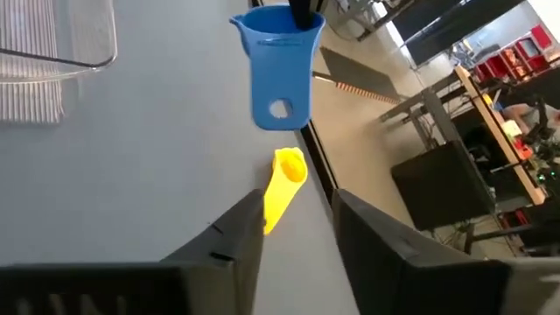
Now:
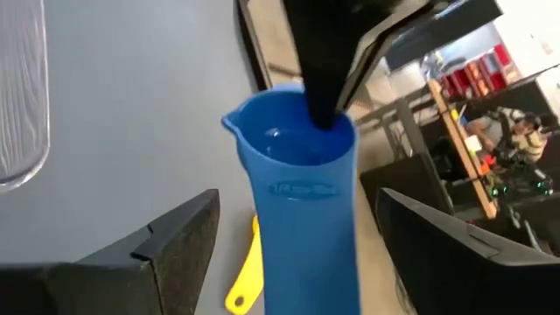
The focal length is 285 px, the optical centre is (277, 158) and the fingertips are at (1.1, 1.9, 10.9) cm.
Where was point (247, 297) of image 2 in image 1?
[269, 220]
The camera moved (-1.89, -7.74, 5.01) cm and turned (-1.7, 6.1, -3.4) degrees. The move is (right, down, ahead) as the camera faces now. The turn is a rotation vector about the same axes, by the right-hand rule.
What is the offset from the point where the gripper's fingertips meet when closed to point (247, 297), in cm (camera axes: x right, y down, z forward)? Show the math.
Match in image 1: (269, 220)
Lens distortion: small
Corrected for the turn = (269, 220) rotated by (1.7, -6.1, 3.4) degrees = (235, 210)
Shift in y = 210 - 297 = -87 px
Pixels from centre = 210 - 158 = 52 px
Depth = (focal length * move down - pixels from centre * move ahead) / shift = (285 * (-7.74) - 52 * 5.01) / (-87) = (-2205.9 - 260.52) / (-87) = -2466.42 / (-87) = 28.3 cm
Right of the camera ≈ -3.1 cm
Down from the camera ≈ 14.0 cm
Offset = (right, down, depth) - fingertips = (-3.1, 14.0, 28.3) - (1.1, 1.9, 10.9) = (-4.2, 12.1, 17.4) cm
Between the fingers? no
